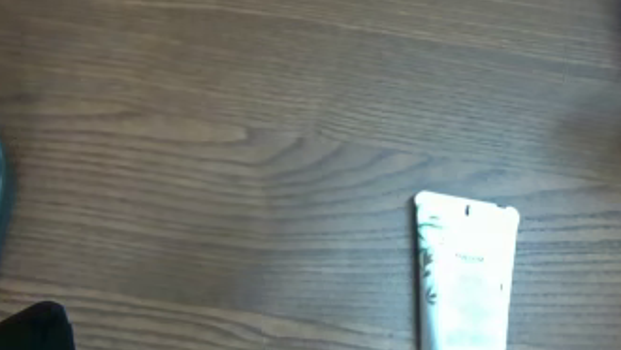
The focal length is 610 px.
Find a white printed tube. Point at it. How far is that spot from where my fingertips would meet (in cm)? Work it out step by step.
Where the fingertips would meet: at (379, 338), depth ≈ 9.5 cm
White printed tube: at (463, 226), depth ≈ 42.1 cm
Forward = object depth − fingertip depth = 42.1 − 9.5 = 32.6 cm
Right of the fingertips ≈ 5.5 cm
Down from the fingertips ≈ 3.8 cm
Straight-line distance = √(forward² + right² + down²) = √(32.6² + 5.5² + 3.8²) = 33.3 cm
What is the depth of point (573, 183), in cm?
44.9
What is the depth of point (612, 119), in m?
0.467
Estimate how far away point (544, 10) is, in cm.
48.8
